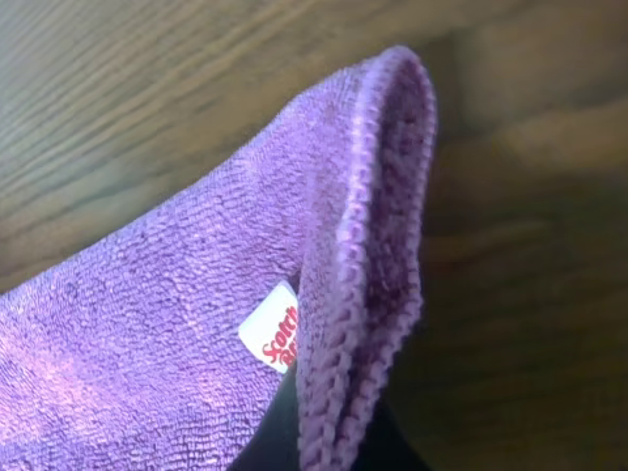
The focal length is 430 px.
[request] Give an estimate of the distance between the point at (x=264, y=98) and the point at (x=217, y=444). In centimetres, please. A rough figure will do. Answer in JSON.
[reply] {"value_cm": 10}
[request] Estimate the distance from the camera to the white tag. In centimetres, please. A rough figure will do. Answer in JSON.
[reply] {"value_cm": 11}
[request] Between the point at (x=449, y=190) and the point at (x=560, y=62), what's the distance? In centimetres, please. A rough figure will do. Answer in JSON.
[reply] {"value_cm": 3}
